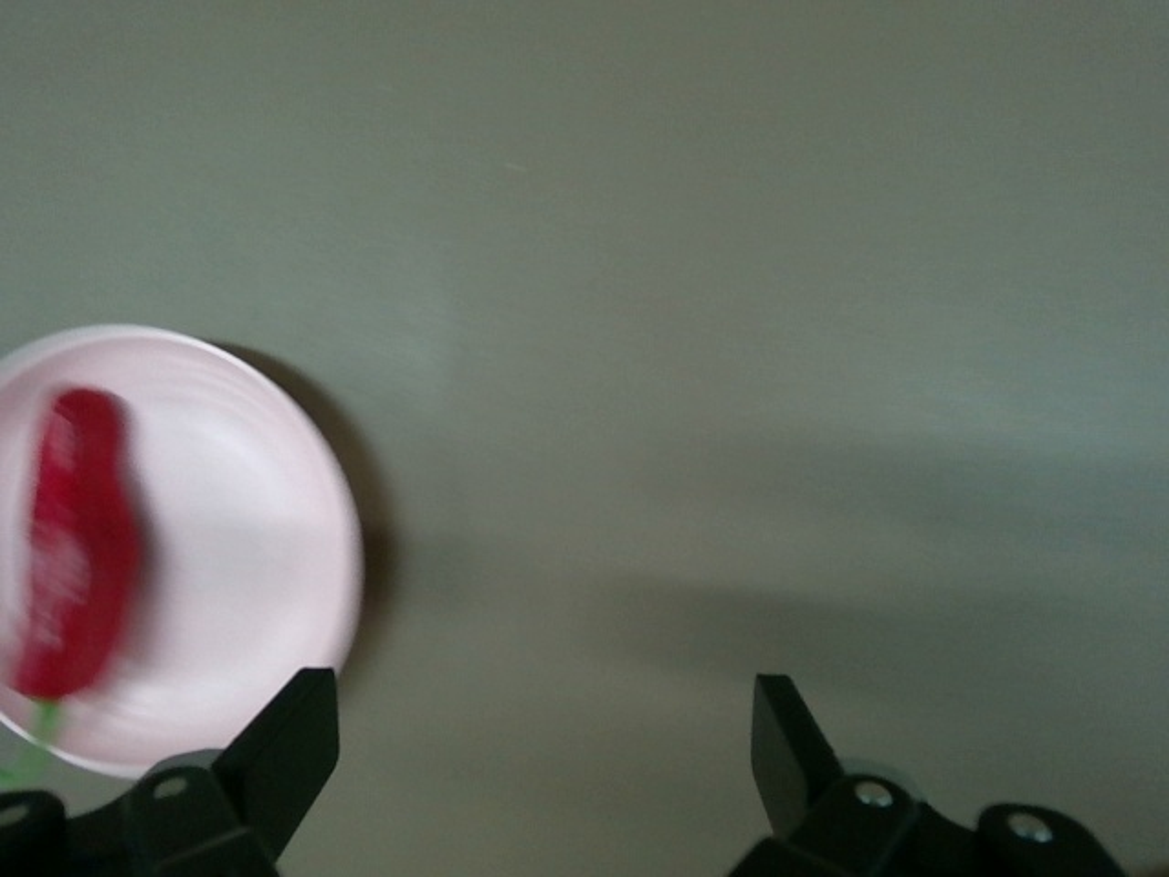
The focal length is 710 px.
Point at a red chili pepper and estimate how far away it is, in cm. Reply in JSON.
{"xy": [79, 550], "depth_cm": 29.4}
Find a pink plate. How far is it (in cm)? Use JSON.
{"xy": [258, 550], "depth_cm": 32.2}
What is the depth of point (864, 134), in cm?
30.5
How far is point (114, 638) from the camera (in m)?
0.31
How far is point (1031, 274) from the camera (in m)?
0.30
